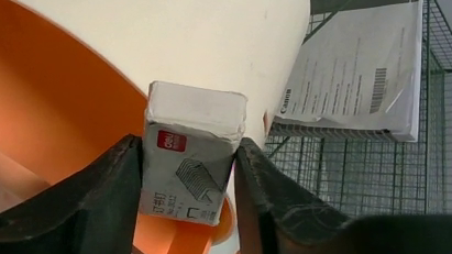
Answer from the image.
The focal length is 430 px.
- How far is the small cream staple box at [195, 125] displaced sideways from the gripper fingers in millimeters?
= 3 right
